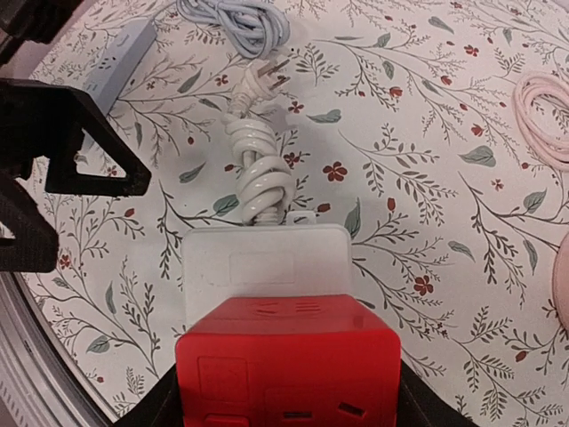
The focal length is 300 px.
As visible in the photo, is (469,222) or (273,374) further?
(469,222)

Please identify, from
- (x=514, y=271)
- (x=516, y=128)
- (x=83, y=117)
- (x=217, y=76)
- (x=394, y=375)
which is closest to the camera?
(x=394, y=375)

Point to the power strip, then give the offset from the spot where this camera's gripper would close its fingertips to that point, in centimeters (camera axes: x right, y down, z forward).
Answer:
(262, 261), offset (-1.2, -3.0, 4.3)

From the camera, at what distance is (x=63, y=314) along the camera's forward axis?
230 millimetres

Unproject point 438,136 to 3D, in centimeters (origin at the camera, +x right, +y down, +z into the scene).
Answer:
(12.3, -6.1, 21.7)

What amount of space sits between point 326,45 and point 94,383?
38.4cm

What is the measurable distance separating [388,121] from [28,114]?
0.249 m

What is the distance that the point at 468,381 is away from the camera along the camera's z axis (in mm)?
164

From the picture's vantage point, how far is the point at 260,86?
0.628ft

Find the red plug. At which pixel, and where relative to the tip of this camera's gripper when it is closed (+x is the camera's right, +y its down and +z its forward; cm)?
[284,365], offset (-0.1, -1.3, -2.0)

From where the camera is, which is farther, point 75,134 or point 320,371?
point 75,134

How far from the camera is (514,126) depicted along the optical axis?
20.8cm

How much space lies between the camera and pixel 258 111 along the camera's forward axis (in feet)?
0.823

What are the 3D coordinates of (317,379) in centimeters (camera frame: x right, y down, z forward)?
(0.9, 4.4, 7.2)

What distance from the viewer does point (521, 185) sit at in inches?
7.64

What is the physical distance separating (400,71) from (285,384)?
10.30 inches

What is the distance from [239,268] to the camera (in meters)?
0.136

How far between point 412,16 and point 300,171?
21.9 cm

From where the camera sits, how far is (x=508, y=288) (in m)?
0.176
